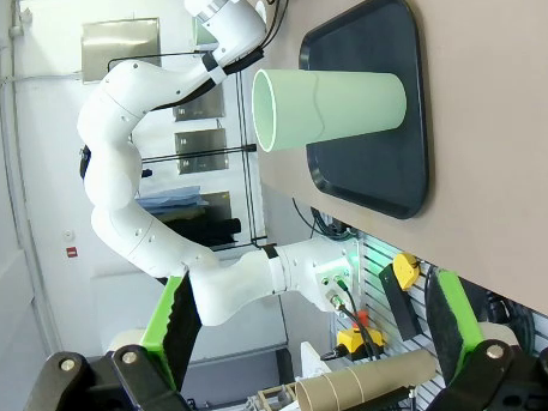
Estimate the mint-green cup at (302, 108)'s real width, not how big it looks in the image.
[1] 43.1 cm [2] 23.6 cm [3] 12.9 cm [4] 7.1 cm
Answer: 4
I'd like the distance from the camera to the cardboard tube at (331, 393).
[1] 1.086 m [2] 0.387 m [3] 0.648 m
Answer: 3
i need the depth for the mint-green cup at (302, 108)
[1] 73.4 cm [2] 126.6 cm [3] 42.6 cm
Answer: 3
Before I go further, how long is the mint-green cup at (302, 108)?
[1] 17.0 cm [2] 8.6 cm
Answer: 1
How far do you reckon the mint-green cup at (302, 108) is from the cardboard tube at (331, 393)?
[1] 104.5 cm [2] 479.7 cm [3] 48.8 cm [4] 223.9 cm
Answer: 3
